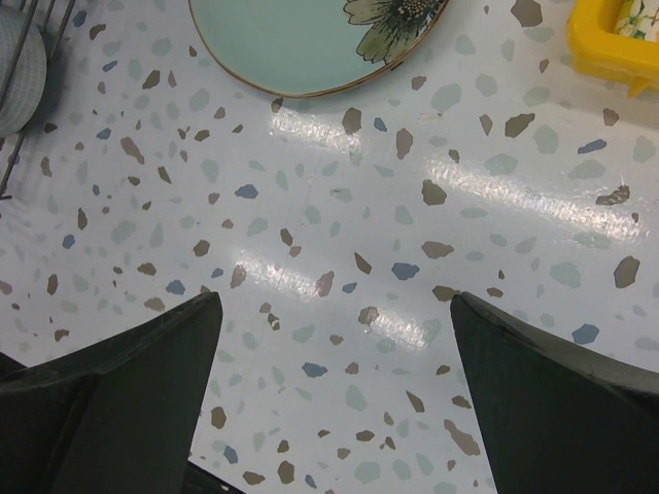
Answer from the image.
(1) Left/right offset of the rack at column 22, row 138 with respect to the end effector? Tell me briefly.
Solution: From here, 27.9 cm to the left.
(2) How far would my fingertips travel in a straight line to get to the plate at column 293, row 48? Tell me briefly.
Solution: The plate at column 293, row 48 is 22.7 cm away.
